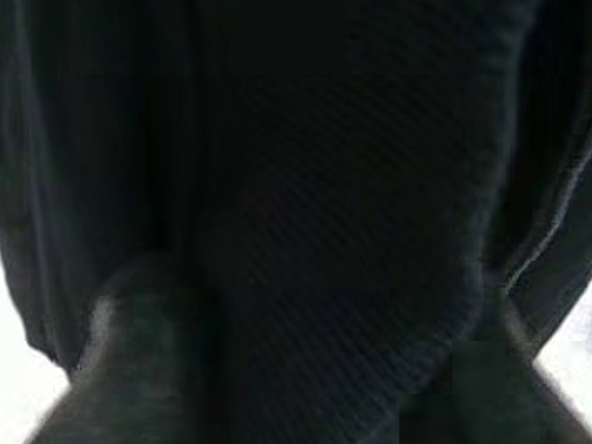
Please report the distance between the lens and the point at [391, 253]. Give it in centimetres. ~6.3 centimetres
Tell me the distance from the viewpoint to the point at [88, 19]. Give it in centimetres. ~8.5 centimetres
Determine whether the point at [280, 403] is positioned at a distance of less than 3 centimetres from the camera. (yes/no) No
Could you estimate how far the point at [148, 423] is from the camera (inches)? ~2.3 inches
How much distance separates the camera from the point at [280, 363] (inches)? ~2.7 inches
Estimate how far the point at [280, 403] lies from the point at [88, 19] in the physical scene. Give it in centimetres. ~5.4 centimetres
